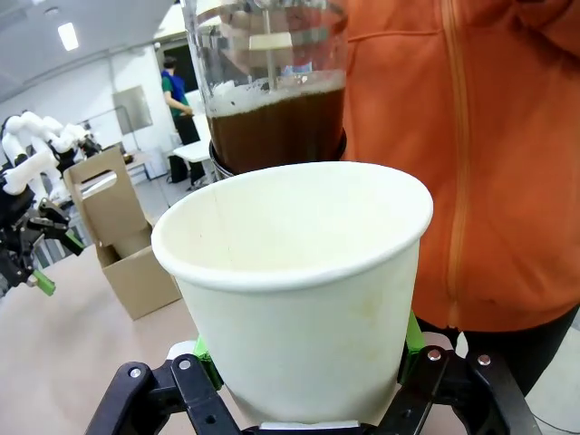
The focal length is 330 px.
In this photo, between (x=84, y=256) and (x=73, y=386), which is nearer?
(x=73, y=386)

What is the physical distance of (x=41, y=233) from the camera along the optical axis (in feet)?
1.250

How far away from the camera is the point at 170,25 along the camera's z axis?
4.998 m

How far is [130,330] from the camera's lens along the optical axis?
1.307ft

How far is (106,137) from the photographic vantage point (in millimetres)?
5094

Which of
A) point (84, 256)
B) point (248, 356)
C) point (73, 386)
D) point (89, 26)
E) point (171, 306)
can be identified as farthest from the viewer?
point (89, 26)

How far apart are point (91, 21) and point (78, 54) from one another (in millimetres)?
1502

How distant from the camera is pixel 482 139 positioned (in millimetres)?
211

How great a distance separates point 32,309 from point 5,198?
32.2 cm

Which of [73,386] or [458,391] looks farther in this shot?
[73,386]

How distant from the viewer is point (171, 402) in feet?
0.302

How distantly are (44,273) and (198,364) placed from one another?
0.815m

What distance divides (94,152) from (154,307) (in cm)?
190.6

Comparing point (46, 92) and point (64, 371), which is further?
point (46, 92)

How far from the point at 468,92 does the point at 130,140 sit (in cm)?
615.7

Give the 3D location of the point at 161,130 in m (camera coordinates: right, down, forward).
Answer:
(-2.374, -1.743, 5.628)

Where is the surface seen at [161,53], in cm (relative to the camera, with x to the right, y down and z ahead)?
(-239.3, -317.6, 526.6)

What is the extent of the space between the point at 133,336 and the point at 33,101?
20.015ft

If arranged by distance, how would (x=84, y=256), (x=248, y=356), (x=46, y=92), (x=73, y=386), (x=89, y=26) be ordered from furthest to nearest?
(x=46, y=92), (x=89, y=26), (x=84, y=256), (x=73, y=386), (x=248, y=356)

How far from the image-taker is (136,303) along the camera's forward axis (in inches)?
16.29

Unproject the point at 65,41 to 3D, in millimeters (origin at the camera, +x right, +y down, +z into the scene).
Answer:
(-2905, -2370, 3069)

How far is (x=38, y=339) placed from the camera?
1.349ft

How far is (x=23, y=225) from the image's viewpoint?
0.347 metres
